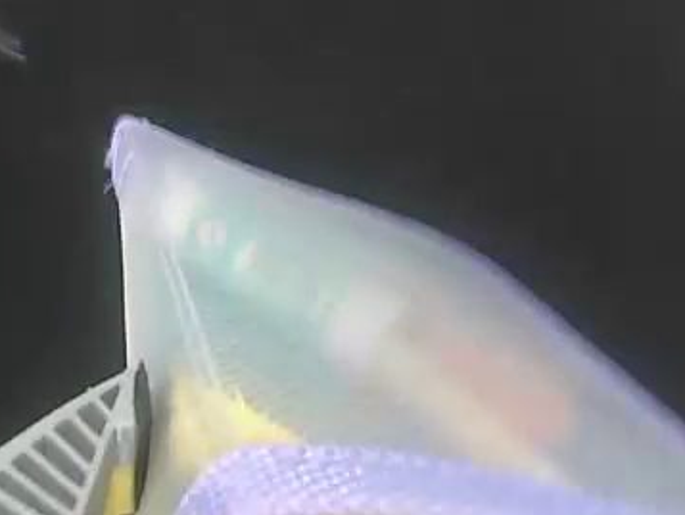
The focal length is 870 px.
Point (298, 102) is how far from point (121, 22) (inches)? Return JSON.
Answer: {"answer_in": 2.8}
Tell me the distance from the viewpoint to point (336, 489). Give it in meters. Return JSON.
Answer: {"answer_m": 0.100}
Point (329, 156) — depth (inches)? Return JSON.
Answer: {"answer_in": 13.1}
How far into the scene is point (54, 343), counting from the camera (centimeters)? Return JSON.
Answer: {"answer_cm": 29.4}
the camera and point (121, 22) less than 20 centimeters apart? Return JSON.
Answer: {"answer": false}
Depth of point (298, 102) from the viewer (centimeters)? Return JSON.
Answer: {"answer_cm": 32.8}
